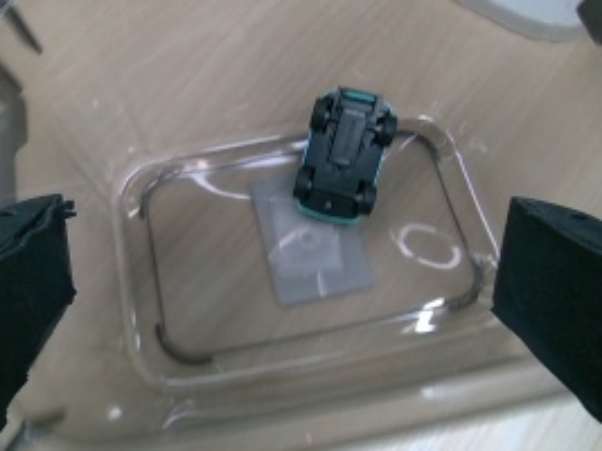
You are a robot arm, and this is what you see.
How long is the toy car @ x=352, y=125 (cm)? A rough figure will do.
7 centimeters
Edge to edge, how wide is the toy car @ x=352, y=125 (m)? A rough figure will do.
0.04 meters
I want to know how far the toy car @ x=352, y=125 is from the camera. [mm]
247 millimeters
